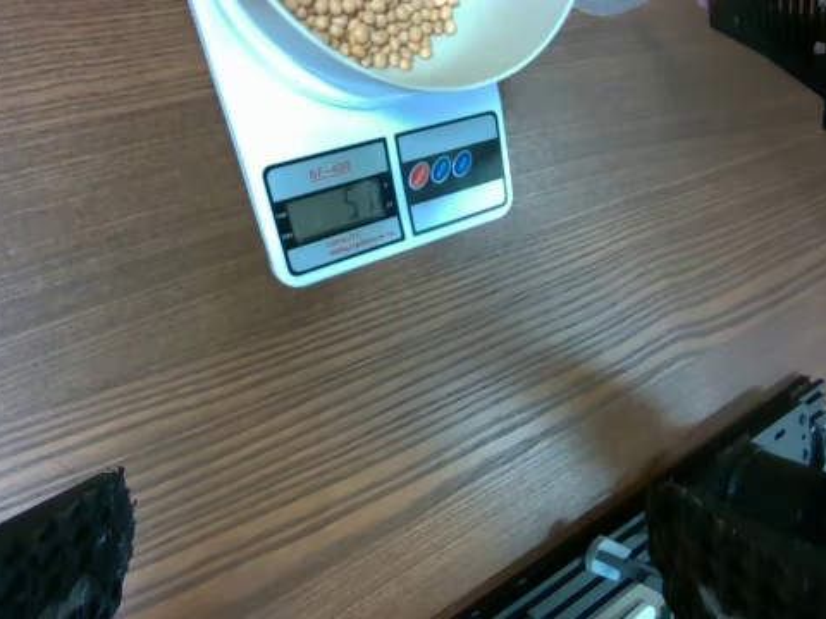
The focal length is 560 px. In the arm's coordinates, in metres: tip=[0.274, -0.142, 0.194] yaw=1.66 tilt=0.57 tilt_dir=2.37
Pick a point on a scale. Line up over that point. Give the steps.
Scale: at (374, 162)
Where the gripper would land: (222, 340)
Gap right in the picture ≈ 0.074 m
Gap up in the picture ≈ 0.092 m
Picture right, in the arm's axes = (cos(yaw), sin(yaw)) = (cos(1.66), sin(1.66)) = (-0.089, 0.996)
Picture up, in the arm's axes = (-sin(yaw), cos(yaw)) = (-0.996, -0.089)
Move = gap right * picture right + gap up * picture up = 0.074 * (-0.089, 0.996) + 0.092 * (-0.996, -0.089) = (-0.098, 0.066) m
New position = tip + move = (0.274, -0.142) + (-0.098, 0.066) = (0.176, -0.076) m
Length of the move = sqrt((-0.098)^2 + 0.066^2) = 0.118 m
Already lined up (within 0.02 m)? 0.118 >= 0.02, so no
